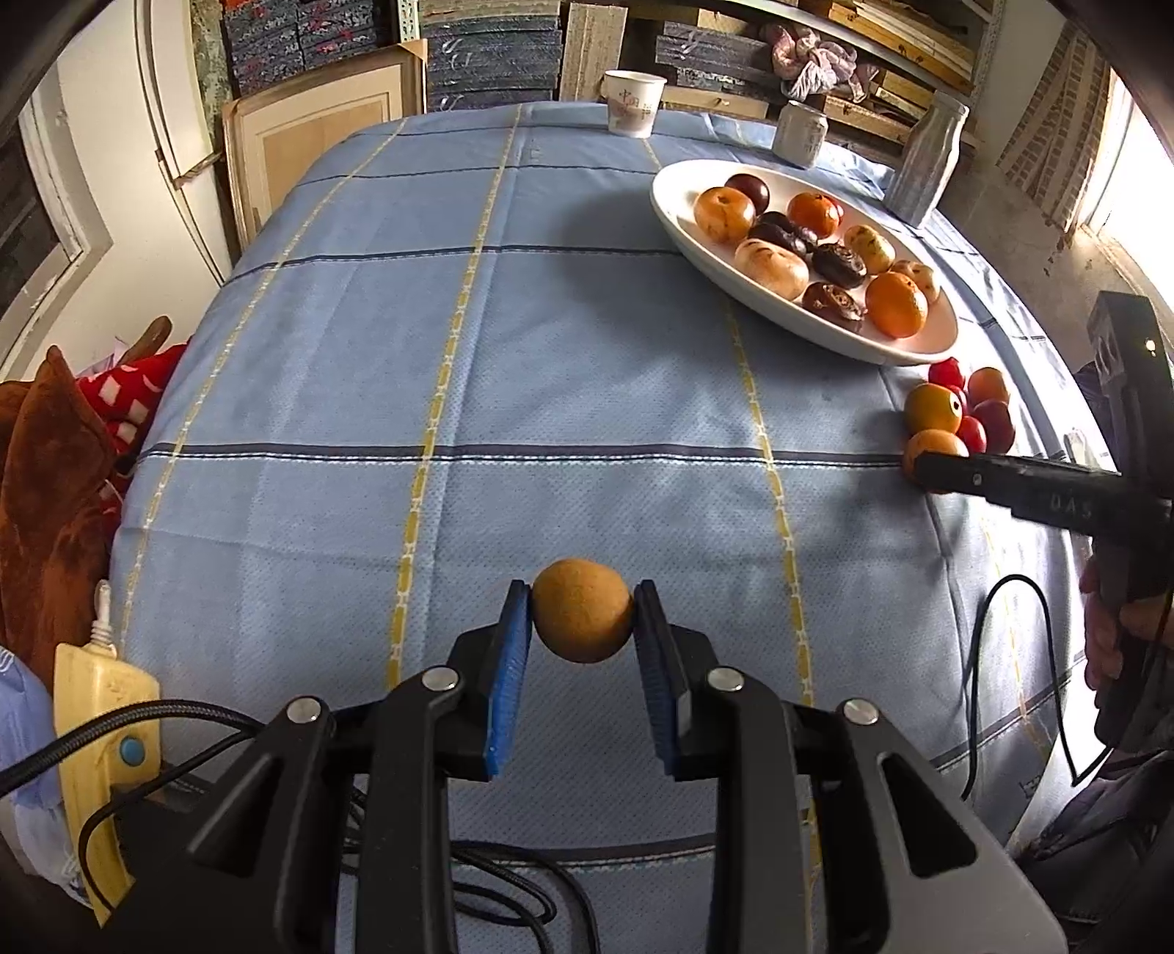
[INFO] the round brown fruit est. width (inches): 1
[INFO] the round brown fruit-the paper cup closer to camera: round brown fruit
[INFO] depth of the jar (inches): 15
